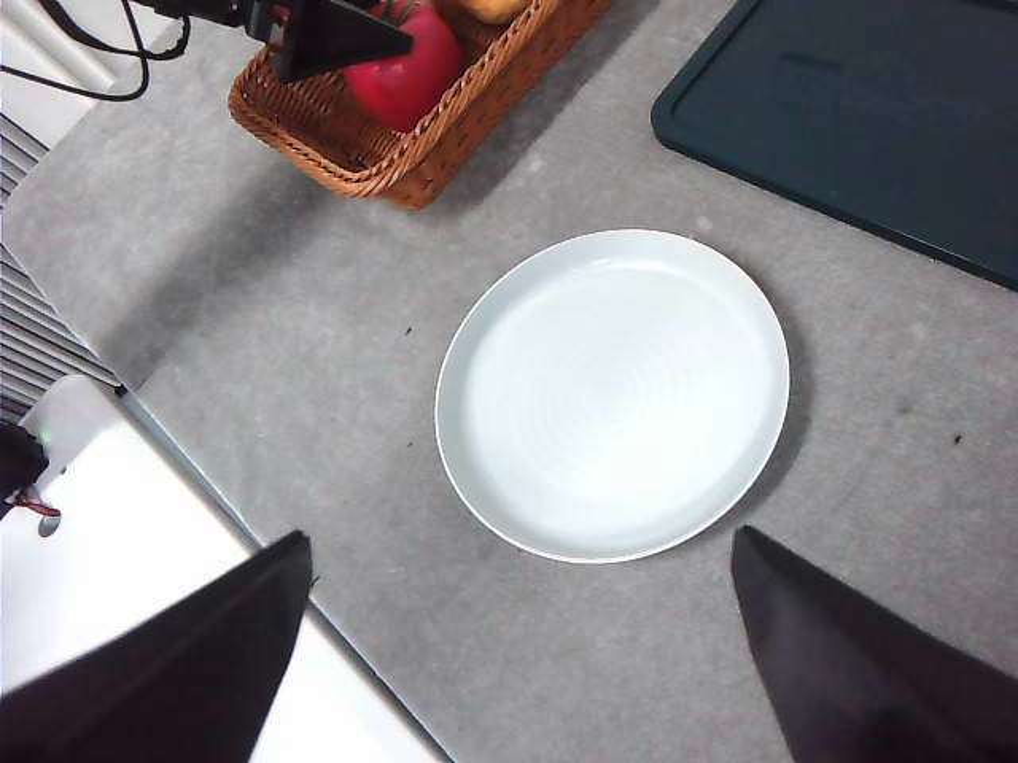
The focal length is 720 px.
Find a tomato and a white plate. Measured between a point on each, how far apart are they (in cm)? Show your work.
Tomato: pixel (398, 88), depth ≈ 46.6 cm
White plate: pixel (613, 396), depth ≈ 38.1 cm
Gap across the image ≈ 23.6 cm
Depth gap = 46.6 - 38.1 = 8.5 cm
Total distance = sqrt(gap across the image^2 + depth gap^2) = sqrt(23.6^2 + 8.5^2) = 25.1 cm
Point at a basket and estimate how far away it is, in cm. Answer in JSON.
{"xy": [309, 120], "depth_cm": 54.5}
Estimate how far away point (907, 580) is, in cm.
30.2
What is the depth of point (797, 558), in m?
0.108
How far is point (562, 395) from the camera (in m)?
0.392
